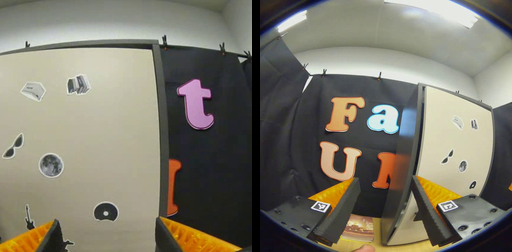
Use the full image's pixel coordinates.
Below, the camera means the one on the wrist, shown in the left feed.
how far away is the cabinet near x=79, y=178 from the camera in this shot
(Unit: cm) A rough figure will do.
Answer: 30 cm
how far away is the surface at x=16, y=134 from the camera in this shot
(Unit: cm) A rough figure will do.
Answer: 31 cm
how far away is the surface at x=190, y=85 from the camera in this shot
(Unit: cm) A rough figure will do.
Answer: 87 cm
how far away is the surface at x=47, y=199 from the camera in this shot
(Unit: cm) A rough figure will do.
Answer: 28 cm
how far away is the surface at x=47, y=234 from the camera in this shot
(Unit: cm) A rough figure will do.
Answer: 11 cm
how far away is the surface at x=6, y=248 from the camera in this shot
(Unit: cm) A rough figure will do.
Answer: 8 cm
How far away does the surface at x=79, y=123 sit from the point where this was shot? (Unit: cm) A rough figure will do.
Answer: 32 cm
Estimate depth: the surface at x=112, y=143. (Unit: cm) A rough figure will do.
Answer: 31 cm
